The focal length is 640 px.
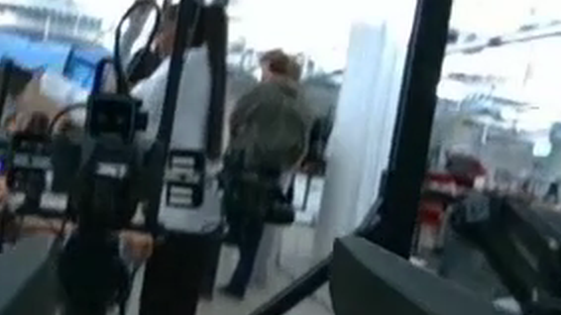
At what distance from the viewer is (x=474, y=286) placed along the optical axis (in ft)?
3.560

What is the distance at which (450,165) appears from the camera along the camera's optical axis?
5677mm

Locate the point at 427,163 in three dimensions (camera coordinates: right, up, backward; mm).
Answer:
(170, -7, -826)

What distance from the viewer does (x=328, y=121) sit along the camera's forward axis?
223.34 inches

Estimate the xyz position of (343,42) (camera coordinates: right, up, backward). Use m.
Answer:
(0.506, 0.980, -5.697)

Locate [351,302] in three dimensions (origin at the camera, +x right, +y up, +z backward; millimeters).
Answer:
(10, -22, -101)

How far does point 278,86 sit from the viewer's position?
4.480 meters

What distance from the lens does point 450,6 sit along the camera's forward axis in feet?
2.643

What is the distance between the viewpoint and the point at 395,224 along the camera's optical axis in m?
0.831

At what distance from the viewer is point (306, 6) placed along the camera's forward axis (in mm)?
5616

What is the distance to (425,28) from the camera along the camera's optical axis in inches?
31.69

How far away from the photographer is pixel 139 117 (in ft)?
2.032
